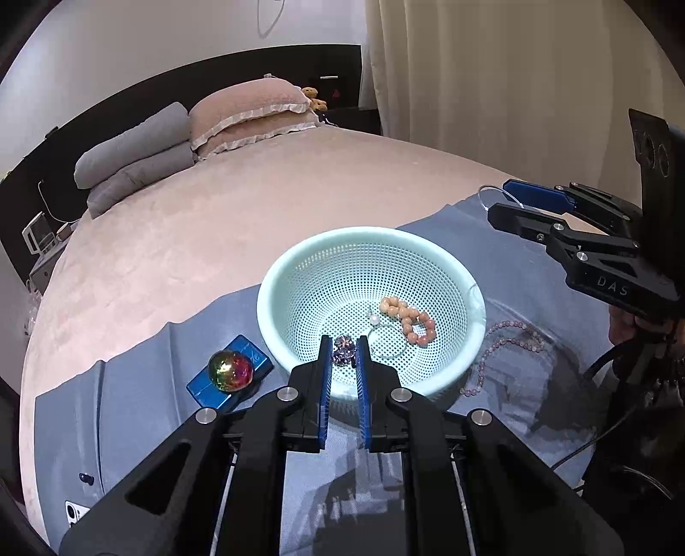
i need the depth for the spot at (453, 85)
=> That's 40.0 in.
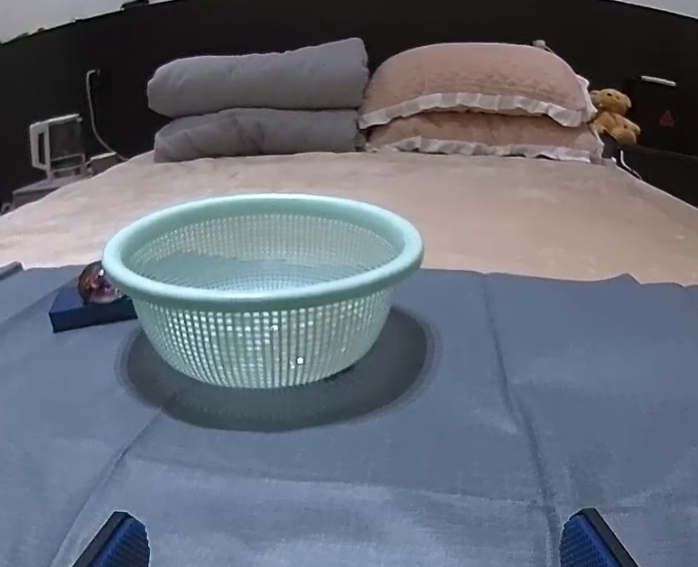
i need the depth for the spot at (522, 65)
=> That's 57.8 in.
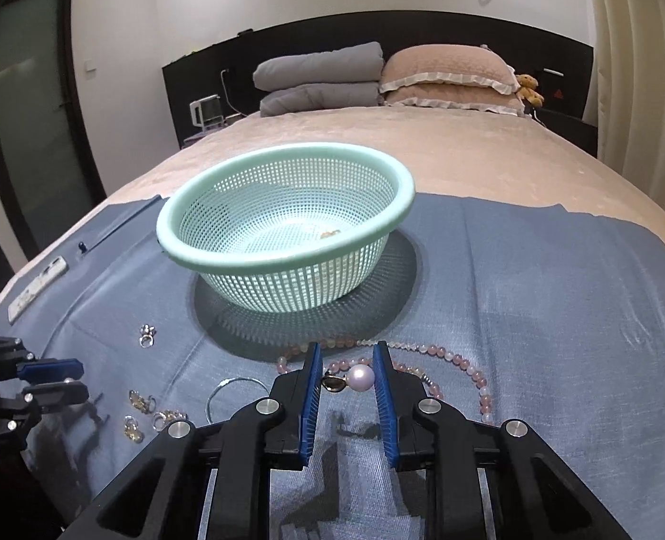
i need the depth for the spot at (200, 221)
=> That's 10.1 in.
